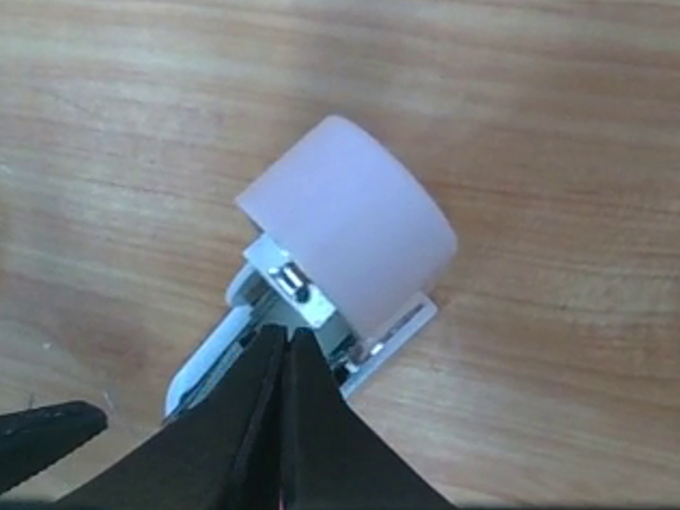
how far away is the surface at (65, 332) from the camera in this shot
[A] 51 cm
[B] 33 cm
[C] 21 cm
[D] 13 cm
C
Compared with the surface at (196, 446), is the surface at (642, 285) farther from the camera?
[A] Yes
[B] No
A
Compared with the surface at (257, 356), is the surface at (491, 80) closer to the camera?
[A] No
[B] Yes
A
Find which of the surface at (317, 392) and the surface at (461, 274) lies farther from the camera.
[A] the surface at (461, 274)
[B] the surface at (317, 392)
A
